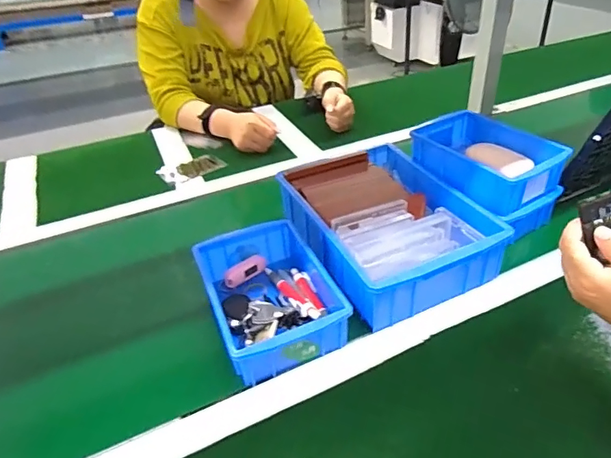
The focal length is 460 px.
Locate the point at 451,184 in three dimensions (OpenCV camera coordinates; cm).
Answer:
(20.8, -6.4, 64.7)

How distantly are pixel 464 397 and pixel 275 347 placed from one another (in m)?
0.196

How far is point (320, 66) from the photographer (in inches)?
43.36

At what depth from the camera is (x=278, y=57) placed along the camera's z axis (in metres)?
1.141

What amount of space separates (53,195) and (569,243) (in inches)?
30.17

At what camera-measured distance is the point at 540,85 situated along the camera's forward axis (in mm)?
1275

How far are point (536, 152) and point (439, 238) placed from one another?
0.802ft

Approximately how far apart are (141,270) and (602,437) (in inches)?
21.57

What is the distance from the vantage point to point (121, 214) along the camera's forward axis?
2.527ft

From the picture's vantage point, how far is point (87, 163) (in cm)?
84.8

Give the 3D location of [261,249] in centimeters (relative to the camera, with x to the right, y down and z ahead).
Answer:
(-5.8, 2.8, 63.5)

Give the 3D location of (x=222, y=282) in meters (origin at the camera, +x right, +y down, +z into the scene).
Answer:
(-0.106, 0.070, 0.611)

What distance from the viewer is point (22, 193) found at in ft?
2.702

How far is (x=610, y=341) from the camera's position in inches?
19.29

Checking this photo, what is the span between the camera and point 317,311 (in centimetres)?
54.1

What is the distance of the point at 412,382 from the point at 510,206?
27.0 centimetres

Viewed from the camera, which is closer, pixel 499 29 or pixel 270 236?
pixel 270 236

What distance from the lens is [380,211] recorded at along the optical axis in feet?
1.932

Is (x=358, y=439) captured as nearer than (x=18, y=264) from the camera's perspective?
Yes

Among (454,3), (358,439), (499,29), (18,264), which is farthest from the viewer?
(454,3)

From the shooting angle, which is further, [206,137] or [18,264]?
[206,137]

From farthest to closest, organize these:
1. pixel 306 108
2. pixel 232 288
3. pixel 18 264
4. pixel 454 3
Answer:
pixel 454 3 → pixel 306 108 → pixel 18 264 → pixel 232 288

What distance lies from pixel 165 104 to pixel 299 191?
50.8cm
